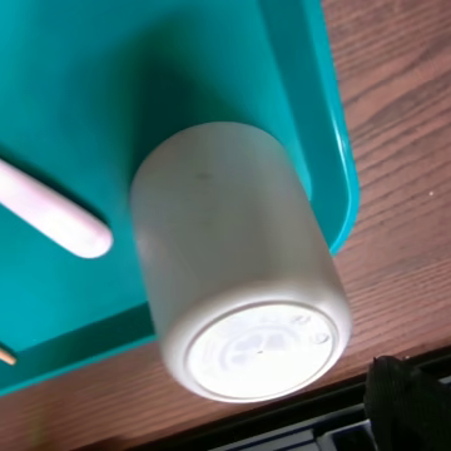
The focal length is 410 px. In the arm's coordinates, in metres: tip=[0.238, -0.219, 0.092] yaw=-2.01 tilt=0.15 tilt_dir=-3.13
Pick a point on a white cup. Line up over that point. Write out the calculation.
White cup: pixel (252, 313)
Going straight down, the gripper lands at: (164, 284)
Gap right in the image ~ 0.022 m
Gap up in the image ~ 0.002 m
Image right, in the arm's axes = (cos(yaw), sin(yaw)) = (cos(-2.01), sin(-2.01)) = (-0.425, -0.905)
Image up, in the arm's axes = (-sin(yaw), cos(yaw)) = (0.905, -0.425)
Move = gap right * image right + gap up * image up = 0.022 * (-0.425, -0.905) + 0.002 * (0.905, -0.425) = (-0.008, -0.021) m
Goal = tip + move = (0.238, -0.219) + (-0.008, -0.021) = (0.230, -0.240) m
Length of the move = sqrt((-0.008)**2 + (-0.021)**2) = 0.022 m
Lined up before the move (within 0.02 m)? 0.022 >= 0.02, so no
